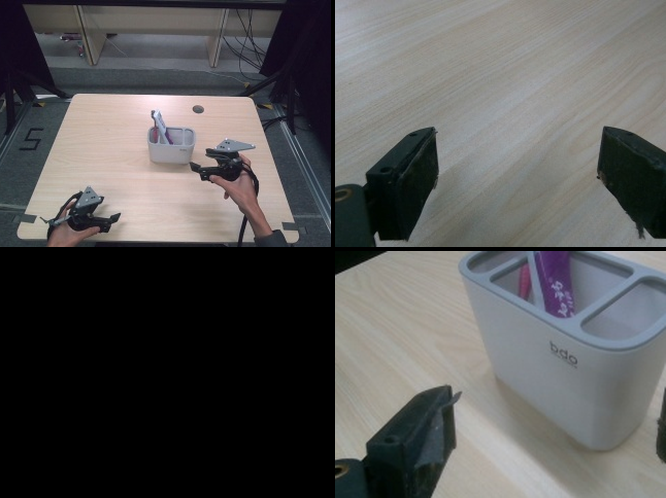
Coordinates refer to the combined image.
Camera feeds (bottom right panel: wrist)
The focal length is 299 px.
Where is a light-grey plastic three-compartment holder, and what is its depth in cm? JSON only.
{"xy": [568, 363], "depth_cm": 17.2}
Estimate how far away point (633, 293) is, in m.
0.178
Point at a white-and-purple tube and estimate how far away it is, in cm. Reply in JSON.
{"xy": [550, 266], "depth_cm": 19.6}
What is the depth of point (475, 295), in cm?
20.4
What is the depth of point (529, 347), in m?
0.193
